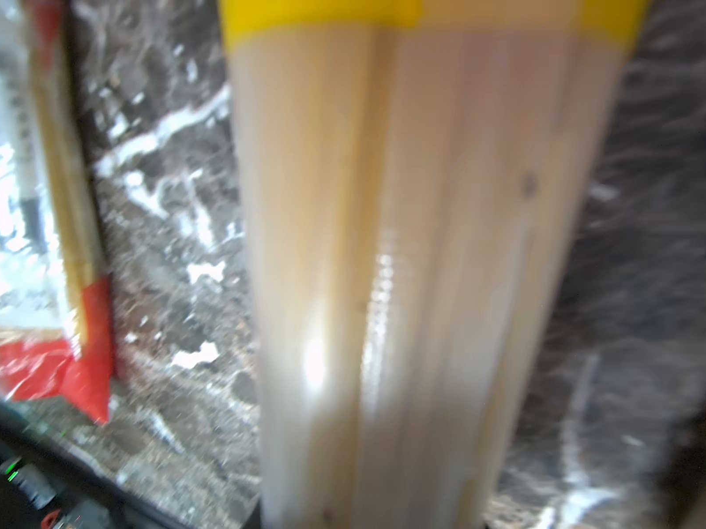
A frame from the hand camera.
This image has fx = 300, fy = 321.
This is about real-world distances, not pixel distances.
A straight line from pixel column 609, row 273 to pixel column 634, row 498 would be 6.4 centimeters long.
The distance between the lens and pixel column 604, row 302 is 6.9 centimeters.
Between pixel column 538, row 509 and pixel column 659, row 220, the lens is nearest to pixel column 659, row 220.
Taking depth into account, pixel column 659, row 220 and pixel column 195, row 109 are 12.5 centimeters apart.
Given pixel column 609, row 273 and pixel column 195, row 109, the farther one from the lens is pixel column 195, row 109.
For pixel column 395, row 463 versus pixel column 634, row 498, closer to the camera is pixel column 395, row 463.
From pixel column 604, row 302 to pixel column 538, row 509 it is 7.0 centimeters.
